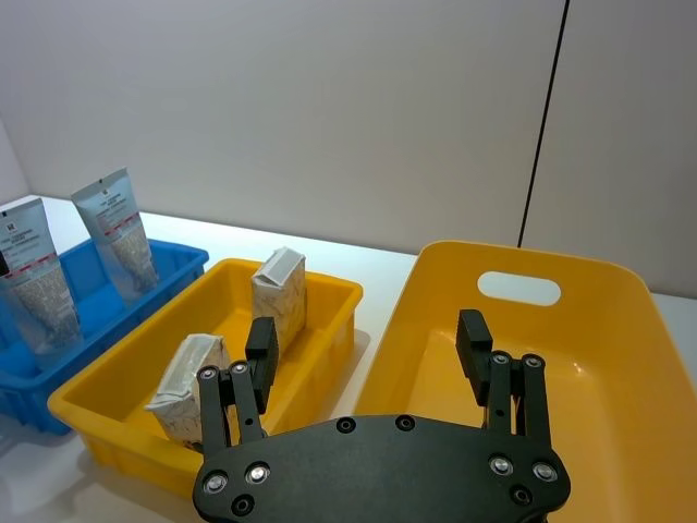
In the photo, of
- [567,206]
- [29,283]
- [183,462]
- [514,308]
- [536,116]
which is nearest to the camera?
[183,462]

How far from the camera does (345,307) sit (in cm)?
42.6

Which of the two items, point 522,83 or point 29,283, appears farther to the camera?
point 522,83

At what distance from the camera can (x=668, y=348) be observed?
1.023 feet

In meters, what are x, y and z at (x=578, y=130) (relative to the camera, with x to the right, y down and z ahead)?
(0.268, -0.153, 0.498)

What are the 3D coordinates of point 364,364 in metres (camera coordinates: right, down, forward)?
(0.015, 0.111, 0.461)

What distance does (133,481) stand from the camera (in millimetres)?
346

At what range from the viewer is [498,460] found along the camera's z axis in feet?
0.361

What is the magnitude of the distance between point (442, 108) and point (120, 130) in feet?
1.730

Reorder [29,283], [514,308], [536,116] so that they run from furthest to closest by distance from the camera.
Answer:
[536,116], [514,308], [29,283]

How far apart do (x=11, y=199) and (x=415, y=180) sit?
79.7 cm

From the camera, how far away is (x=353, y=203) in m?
0.651

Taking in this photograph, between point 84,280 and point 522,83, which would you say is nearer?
point 522,83

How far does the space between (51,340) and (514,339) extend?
0.480 m

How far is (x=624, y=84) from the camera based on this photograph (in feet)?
1.507

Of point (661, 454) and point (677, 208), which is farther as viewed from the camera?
point (677, 208)

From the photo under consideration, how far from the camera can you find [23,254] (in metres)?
0.382

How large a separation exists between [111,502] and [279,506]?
31.7 cm

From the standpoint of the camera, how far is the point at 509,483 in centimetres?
10.2

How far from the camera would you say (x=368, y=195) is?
635mm

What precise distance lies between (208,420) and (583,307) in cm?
40.6

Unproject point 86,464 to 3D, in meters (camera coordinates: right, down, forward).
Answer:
(-0.223, 0.172, 0.359)

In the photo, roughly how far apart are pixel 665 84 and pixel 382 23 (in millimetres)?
315
